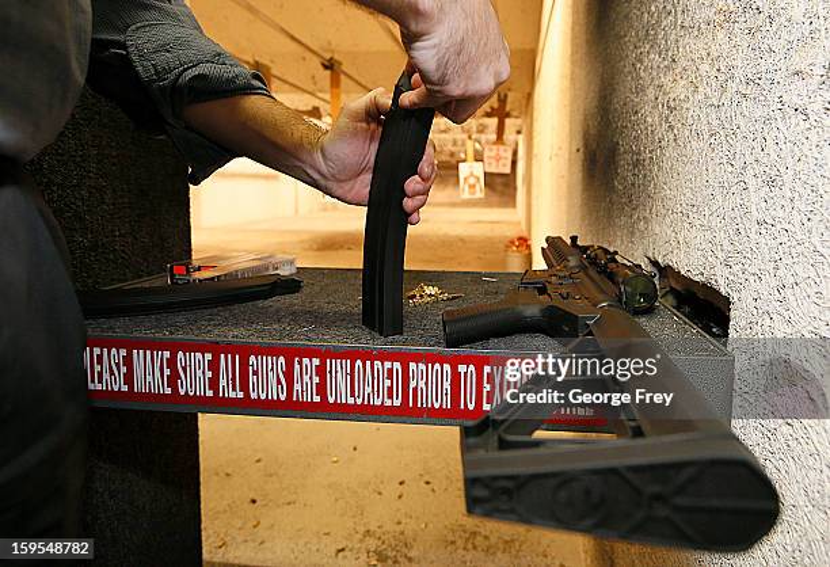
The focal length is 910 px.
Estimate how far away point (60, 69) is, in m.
0.962
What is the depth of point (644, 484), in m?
0.676
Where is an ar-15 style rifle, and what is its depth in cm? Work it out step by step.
Location: (650, 441)
Opposite edges: (503, 300), (718, 550)
Size in the image = √((718 − 503)² + (550 − 300)²) = 330 px
Actual size ≈ 25.0 cm
Depth = focal length × actual size / size in the image = 910 × 25.0 / 330 = 68.9 cm
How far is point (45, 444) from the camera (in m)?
0.966
